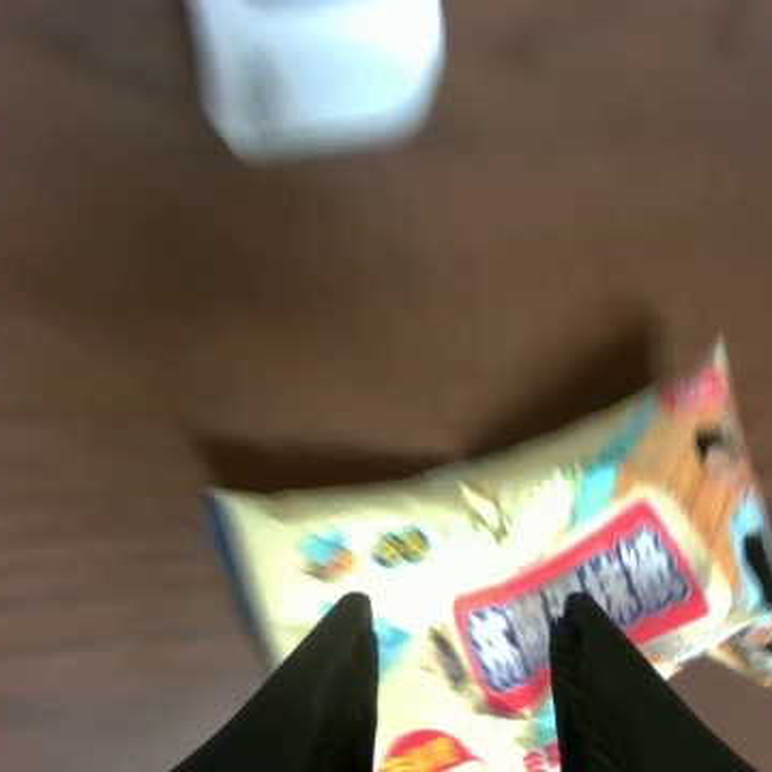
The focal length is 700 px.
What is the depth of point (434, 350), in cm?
28.7
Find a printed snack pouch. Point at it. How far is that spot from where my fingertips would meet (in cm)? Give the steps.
Where the fingertips would meet: pixel (453, 633), depth: about 9.5 cm
Printed snack pouch: pixel (610, 513), depth: about 23.7 cm
Ahead = object depth - fingertip depth = 23.7 - 9.5 = 14.2 cm
Right of the fingertips: about 5.2 cm
Down from the fingertips: about 0.9 cm
Straight-line distance = sqrt(ahead^2 + right^2 + down^2) = sqrt(14.2^2 + 5.2^2 + 0.9^2) = 15.1 cm
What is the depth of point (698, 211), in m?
0.35
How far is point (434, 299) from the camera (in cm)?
29.2
